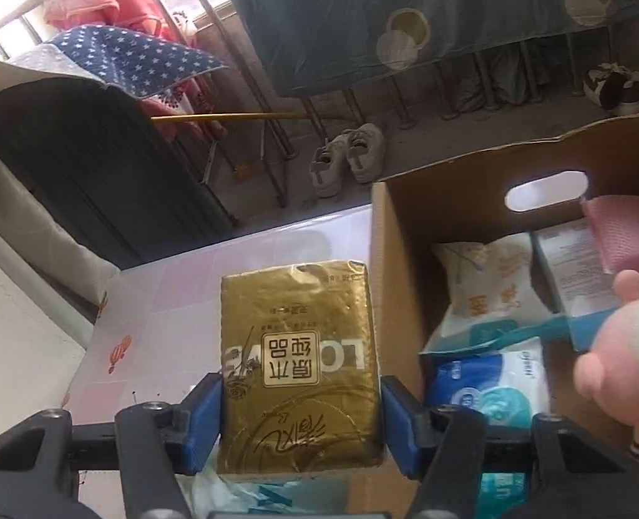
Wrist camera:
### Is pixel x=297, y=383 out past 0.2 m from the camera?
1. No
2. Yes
1. No

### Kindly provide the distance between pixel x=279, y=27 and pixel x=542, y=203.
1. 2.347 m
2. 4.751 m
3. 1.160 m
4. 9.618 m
3. 1.160 m

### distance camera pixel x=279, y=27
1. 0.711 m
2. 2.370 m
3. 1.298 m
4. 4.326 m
3. 1.298 m

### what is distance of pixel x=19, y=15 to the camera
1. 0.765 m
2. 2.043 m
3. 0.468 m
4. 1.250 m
4. 1.250 m

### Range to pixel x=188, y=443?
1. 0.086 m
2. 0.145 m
1. 0.086 m

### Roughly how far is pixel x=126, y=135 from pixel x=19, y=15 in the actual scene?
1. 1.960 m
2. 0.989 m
2. 0.989 m

